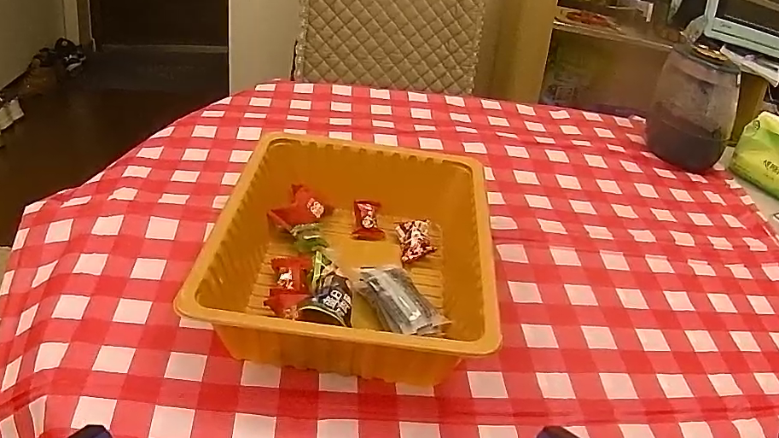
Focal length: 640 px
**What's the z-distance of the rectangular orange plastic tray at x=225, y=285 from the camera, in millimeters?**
469

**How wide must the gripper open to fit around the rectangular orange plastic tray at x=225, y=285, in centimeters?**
21.2

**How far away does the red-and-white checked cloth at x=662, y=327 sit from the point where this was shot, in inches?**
20.2

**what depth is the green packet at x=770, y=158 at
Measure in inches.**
29.4

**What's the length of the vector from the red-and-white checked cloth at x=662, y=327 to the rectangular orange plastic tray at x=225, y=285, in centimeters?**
38.2

